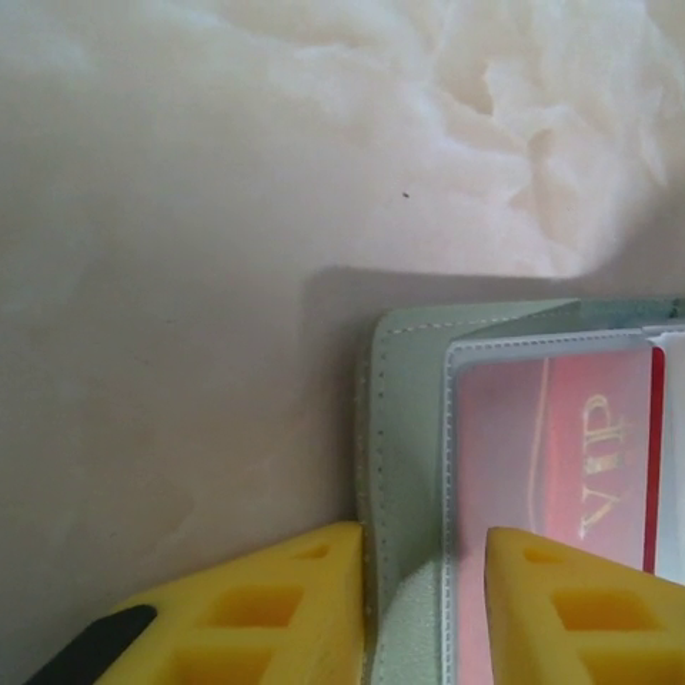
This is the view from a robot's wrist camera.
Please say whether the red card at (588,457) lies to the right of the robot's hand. yes
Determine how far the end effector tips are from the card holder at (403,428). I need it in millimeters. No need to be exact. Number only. 21
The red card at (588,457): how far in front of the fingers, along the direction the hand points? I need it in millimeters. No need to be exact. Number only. 27
